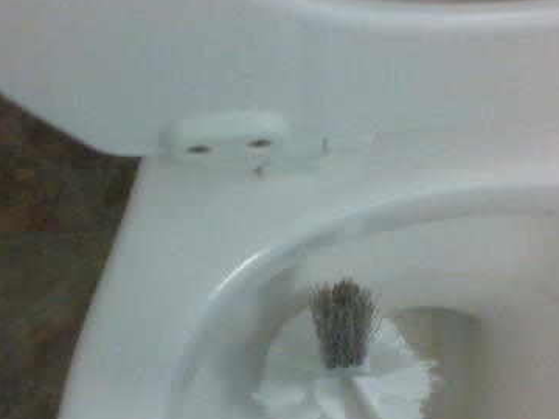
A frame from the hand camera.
Query: How far back from the lens is the surface at (491,398)? A rough figure will do. Don't use digits.
Result: Fifty-six centimetres.
Query: So how far away from us is the surface at (409,295) in this picture? A rough figure will do. Don't use digits.
Result: Fifty-four centimetres.
Query: please estimate depth for the surface at (264,233)
A rough figure will do. Don't use digits.
Result: Thirty-four centimetres.
Query: which is deeper the surface at (118,14) or the surface at (84,140)
Result: The surface at (84,140).
Query: Where along the depth axis is the surface at (126,365), counting from the camera? A rough figure will do. Don't use digits.
Result: Thirty-three centimetres.
Query: Depth to the surface at (138,309), please. A rough figure will do. Don't use digits.
Result: Thirty-four centimetres.
